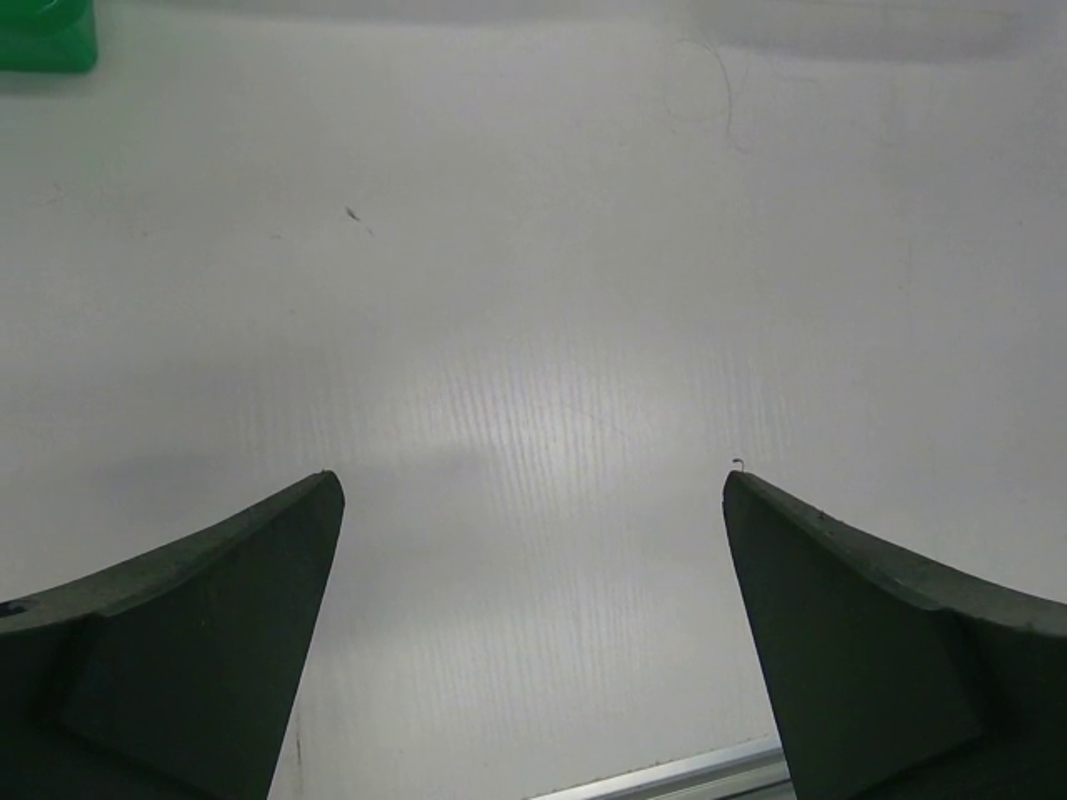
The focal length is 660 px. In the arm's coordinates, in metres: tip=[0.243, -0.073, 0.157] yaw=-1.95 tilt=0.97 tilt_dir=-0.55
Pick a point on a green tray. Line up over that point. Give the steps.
Green tray: at (45, 34)
Going straight down, the gripper lands at: (455, 467)
Gap right in the picture ≈ -0.147 m
Gap up in the picture ≈ 0.150 m
Picture right, in the arm's axes = (cos(yaw), sin(yaw)) = (cos(-1.95), sin(-1.95)) = (-0.370, -0.929)
Picture up, in the arm's axes = (-sin(yaw), cos(yaw)) = (0.929, -0.370)
Move = gap right · picture right + gap up · picture up = -0.147 · (-0.370, -0.929) + 0.150 · (0.929, -0.370) = (0.194, 0.081) m
Goal = tip + move = (0.243, -0.073) + (0.194, 0.081) = (0.437, 0.008) m
Distance to move = √(0.194² + 0.081²) = 0.210 m
Lined up before the move (within 0.02 m)? 0.210 ≥ 0.02, so no
